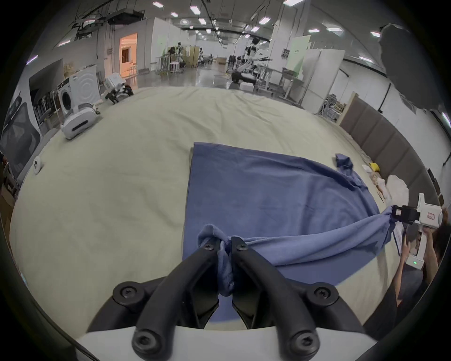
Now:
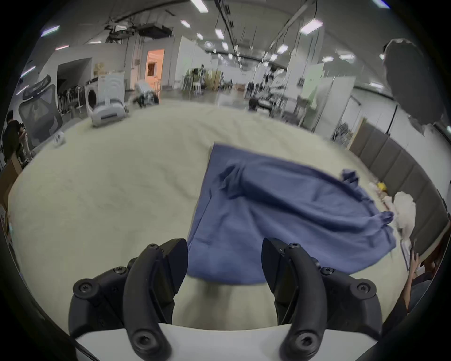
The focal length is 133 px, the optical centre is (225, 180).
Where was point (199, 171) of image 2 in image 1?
[180, 187]
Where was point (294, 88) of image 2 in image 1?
[279, 60]
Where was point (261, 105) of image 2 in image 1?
[244, 79]
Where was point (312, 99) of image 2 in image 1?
[299, 71]
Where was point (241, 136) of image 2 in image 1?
[225, 126]
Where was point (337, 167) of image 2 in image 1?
[329, 151]
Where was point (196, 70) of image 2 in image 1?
[173, 49]
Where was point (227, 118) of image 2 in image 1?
[207, 102]
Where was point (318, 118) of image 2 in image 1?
[305, 89]
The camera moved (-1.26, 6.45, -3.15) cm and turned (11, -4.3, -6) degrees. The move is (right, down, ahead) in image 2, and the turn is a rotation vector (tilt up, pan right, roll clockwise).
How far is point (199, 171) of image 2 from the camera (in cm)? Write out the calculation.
Match in image 1: (180, 187)
Lens distortion: small
Corrected for the turn = (180, 187) rotated by (-11, 4.3, 6) degrees = (188, 208)
Disparity in y = 208 - 171 = 37 px
Pixels from centre = 208 - 180 = 28 px
Depth = (focal length * move down - pixels from centre * move ahead) / disparity = (133 * 6.45 - 28 * (-3.15)) / 37 = (857.85 - (-88.2)) / 37 = 946.05 / 37 = 25.6 cm
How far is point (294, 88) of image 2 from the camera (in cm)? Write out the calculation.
Match in image 1: (279, 60)
Lens distortion: too large to triangulate
Depth by eye ≈ 409.7 cm
